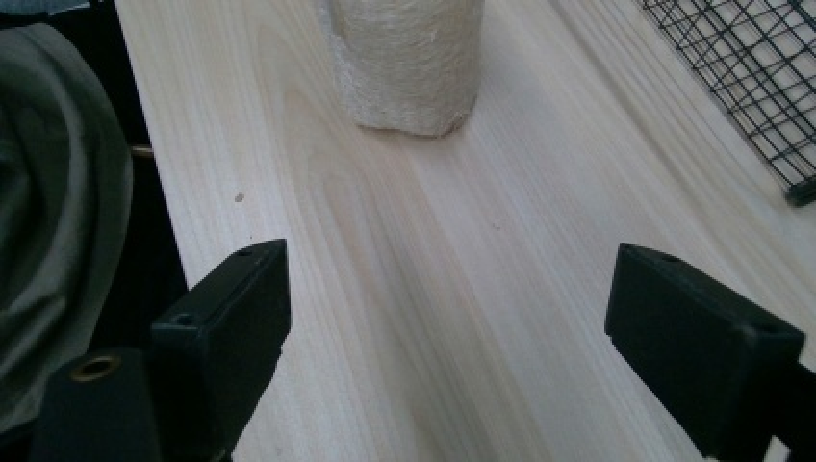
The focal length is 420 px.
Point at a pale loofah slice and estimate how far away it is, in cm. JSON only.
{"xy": [403, 43], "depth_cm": 13.1}
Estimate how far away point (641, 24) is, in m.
0.203
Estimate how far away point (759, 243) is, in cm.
16.9
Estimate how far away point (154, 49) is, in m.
0.215
